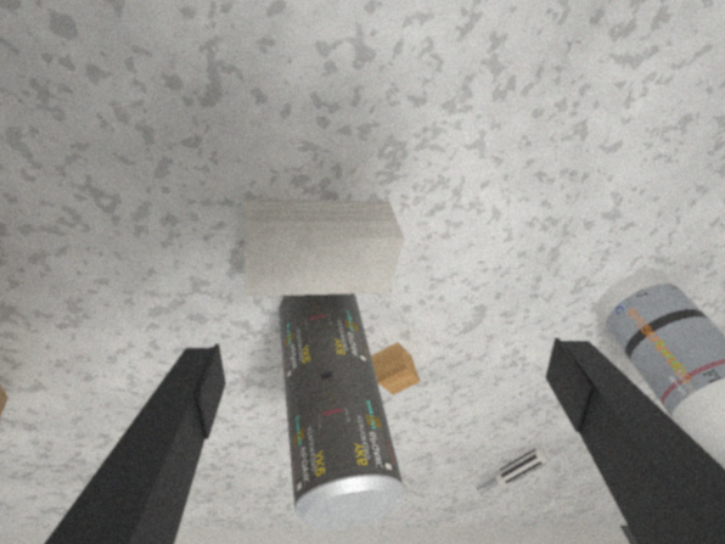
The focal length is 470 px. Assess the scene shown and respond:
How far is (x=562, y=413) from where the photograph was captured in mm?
506

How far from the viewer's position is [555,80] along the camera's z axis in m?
0.24

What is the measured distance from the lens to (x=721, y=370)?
0.981 feet

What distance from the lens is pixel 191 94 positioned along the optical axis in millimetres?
207

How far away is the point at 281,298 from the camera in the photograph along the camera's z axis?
1.009ft

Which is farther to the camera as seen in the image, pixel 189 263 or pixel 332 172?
pixel 189 263

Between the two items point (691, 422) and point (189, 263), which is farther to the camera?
point (691, 422)

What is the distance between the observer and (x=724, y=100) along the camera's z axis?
267 millimetres

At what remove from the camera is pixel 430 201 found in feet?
0.91

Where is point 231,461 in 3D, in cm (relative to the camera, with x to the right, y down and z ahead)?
(-12.5, 18.0, 44.5)

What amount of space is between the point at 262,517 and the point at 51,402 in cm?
30.9

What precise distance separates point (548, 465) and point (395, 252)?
48.3 cm

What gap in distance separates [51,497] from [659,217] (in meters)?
0.56

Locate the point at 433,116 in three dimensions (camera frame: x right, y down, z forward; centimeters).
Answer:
(3.6, -7.9, 23.8)

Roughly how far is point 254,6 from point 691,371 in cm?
32.8

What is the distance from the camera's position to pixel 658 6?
0.22 metres
